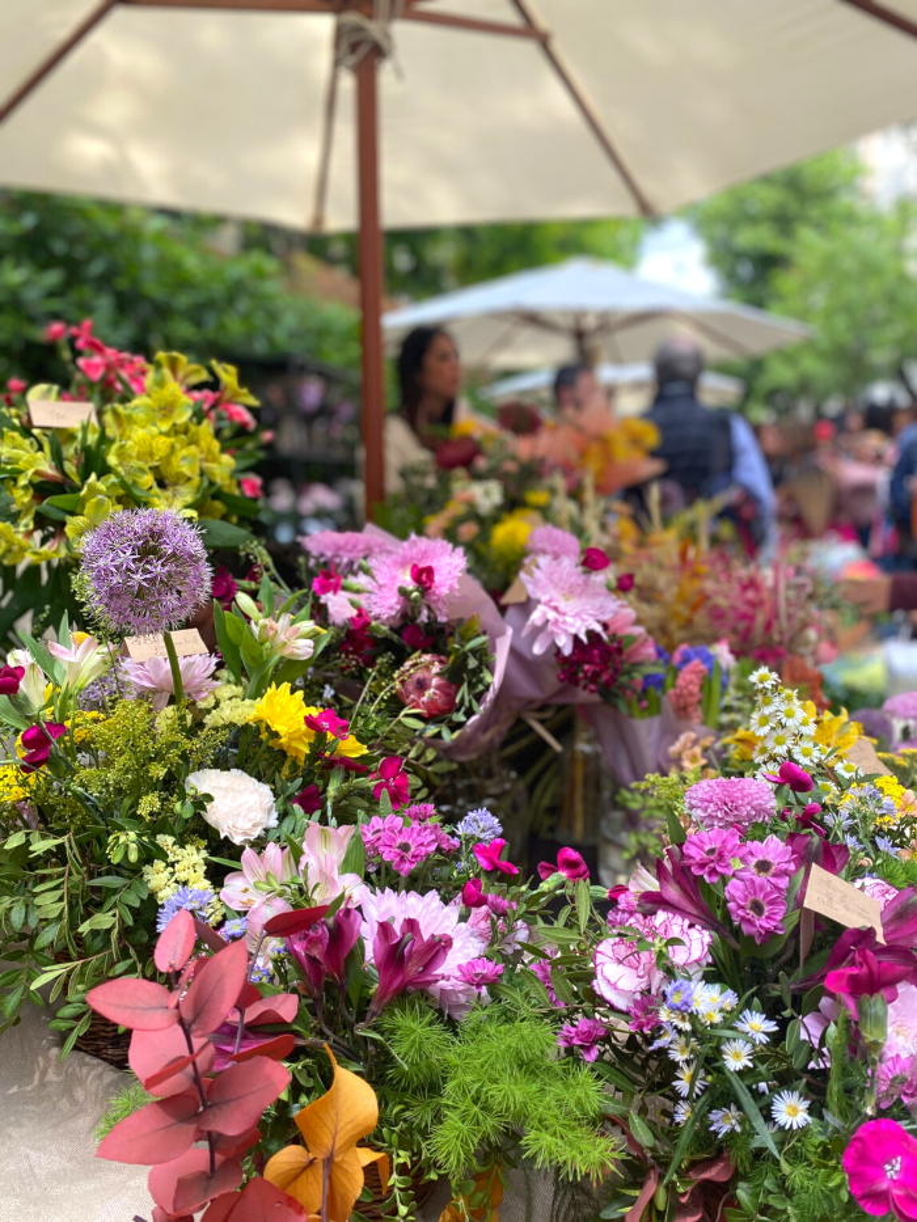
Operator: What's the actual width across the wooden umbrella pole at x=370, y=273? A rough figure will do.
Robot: Looks like 4 cm.
